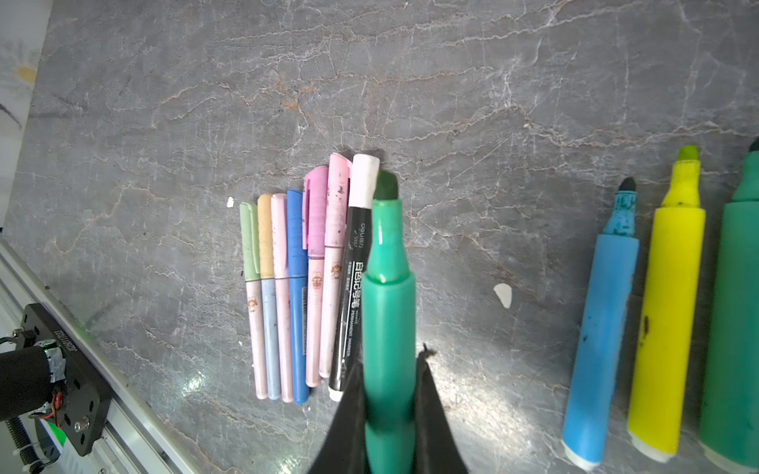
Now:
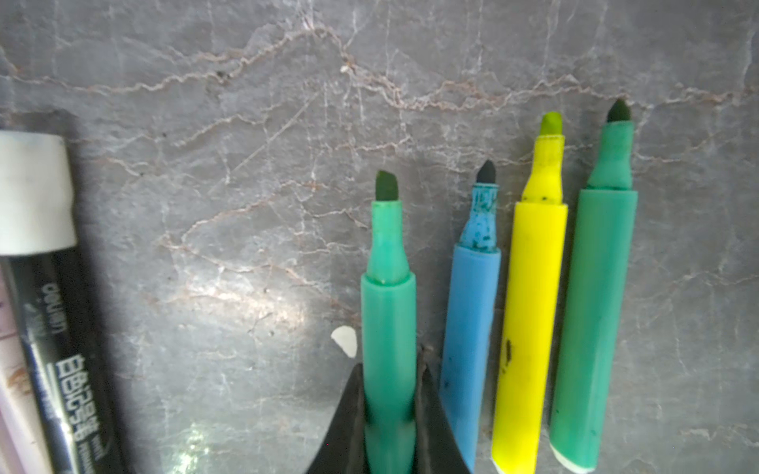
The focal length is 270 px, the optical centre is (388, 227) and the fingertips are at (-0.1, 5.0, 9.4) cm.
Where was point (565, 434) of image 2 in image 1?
[716, 427]
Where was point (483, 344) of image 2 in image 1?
[620, 307]
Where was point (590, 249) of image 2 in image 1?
[734, 248]
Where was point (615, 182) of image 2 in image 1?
[756, 195]
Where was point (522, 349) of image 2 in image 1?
[660, 321]
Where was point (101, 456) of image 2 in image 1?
[355, 323]
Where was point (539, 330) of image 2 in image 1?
[678, 305]
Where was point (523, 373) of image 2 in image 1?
[660, 344]
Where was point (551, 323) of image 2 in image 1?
[691, 304]
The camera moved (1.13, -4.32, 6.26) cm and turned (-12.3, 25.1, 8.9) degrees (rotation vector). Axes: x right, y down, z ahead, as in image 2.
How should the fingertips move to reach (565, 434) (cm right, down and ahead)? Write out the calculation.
In image 1: (716, 427)
Lens distortion: small
Corrected for the turn = (716, 427) rotated by (12.3, -25.1, -8.9) degrees = (515, 280)
Parallax in y = 280 - 434 = -154 px
Pixels from centre = 280 - 227 = 53 px
Depth = (focal length * move down - pixels from centre * move ahead) / parallax = (270 * (-4.32) - 53 * 6.26) / (-154) = (-1166.4 - 331.78) / (-154) = -1498.18 / (-154) = 9.7 cm
Right of the camera ~ 6.4 cm
Down from the camera ~ 7.0 cm
From the fingertips = (right, down, depth) - fingertips = (6.4, 7.0, 9.7) - (-0.1, 5.0, 9.4) = (6.5, 2.0, 0.3) cm
Is that point where the fingertips would close? no
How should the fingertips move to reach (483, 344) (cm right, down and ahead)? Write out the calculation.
In image 1: (620, 307)
Lens distortion: small
Corrected for the turn = (620, 307) rotated by (12.3, -25.1, -8.9) degrees = (463, 216)
Parallax in y = 216 - 344 = -128 px
Pixels from centre = 216 - 227 = -11 px
Depth = (focal length * move down - pixels from centre * move ahead) / parallax = (270 * (-4.32) - (-11) * 6.26) / (-128) = (-1166.4 - (-68.86)) / (-128) = -1097.54 / (-128) = 8.6 cm
Right of the camera ~ 3.0 cm
Down from the camera ~ 3.5 cm
From the fingertips = (right, down, depth) - fingertips = (3.0, 3.5, 8.6) - (-0.1, 5.0, 9.4) = (3.1, -1.5, -0.8) cm
Is that point where the fingertips would close? maybe
